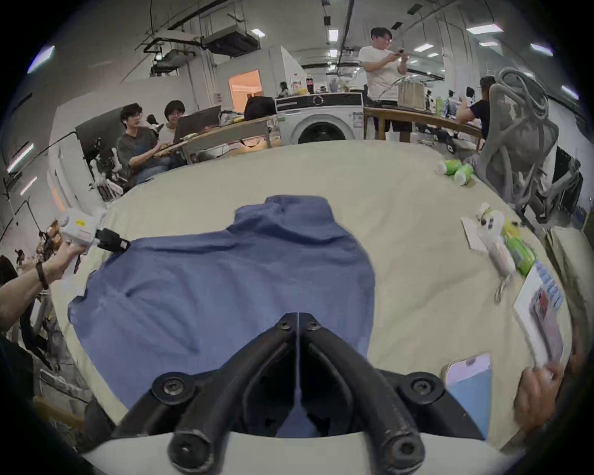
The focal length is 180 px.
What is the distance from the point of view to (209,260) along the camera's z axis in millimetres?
256

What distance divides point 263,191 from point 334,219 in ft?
0.710

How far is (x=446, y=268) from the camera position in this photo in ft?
0.623

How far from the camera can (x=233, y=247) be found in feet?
0.886

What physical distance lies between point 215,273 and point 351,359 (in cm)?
22.2

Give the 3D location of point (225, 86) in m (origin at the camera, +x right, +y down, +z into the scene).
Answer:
(-2.353, -4.994, 4.169)

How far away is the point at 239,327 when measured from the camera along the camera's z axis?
0.572 ft

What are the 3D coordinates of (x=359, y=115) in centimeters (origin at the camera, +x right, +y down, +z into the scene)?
(40.9, -80.2, 94.1)

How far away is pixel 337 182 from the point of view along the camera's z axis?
41.5 cm

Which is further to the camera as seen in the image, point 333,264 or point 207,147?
point 207,147

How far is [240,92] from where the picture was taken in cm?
442.9

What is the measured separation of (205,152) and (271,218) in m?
1.639

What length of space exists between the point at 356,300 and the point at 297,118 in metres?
1.209

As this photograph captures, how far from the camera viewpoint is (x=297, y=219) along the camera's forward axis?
11.07 inches

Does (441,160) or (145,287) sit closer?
(145,287)

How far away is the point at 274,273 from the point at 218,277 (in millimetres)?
82

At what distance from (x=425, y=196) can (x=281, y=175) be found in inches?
15.40

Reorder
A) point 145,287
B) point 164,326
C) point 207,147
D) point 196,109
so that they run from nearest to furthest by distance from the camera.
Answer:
point 164,326 → point 145,287 → point 207,147 → point 196,109

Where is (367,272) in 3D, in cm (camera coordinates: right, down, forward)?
(8.7, 4.4, 20.7)

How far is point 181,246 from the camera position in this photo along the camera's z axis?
28.8cm

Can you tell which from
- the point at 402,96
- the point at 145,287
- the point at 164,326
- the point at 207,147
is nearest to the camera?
the point at 164,326

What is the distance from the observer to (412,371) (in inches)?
4.56

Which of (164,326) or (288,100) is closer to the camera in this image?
(164,326)
